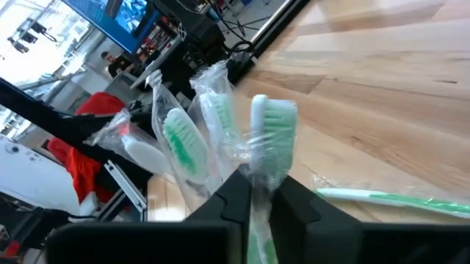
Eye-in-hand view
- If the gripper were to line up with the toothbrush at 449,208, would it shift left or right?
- Right
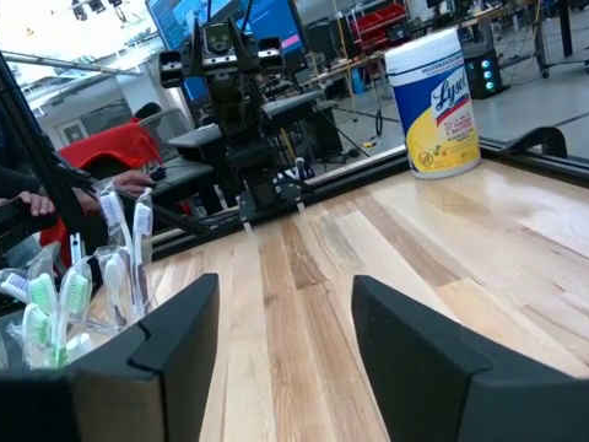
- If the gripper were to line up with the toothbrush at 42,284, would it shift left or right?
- Left
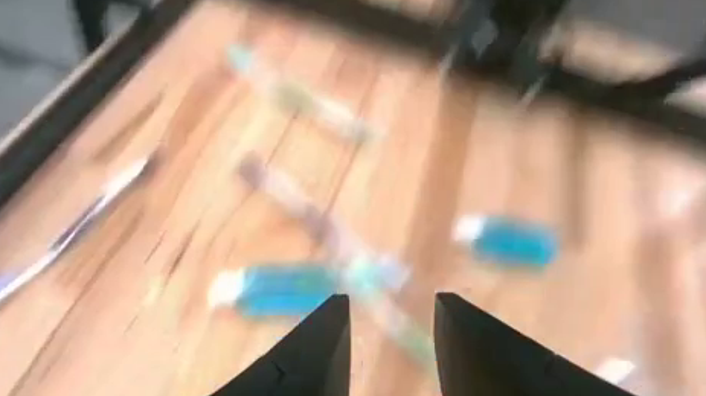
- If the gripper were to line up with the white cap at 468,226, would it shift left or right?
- Right
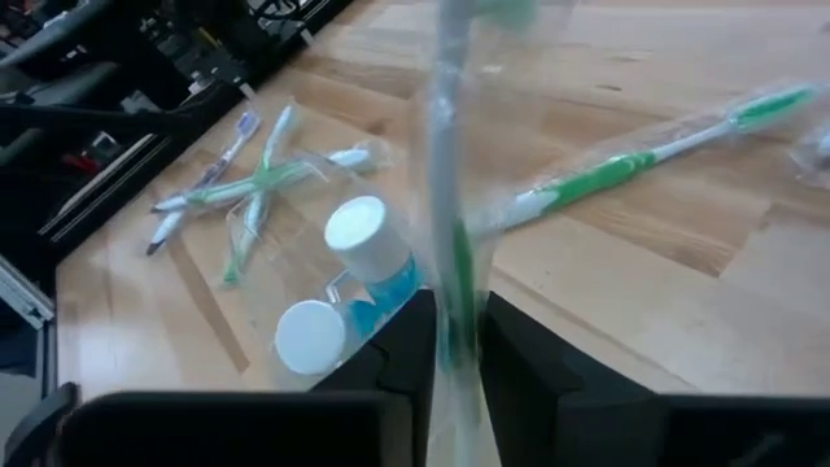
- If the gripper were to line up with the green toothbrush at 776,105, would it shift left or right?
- Right
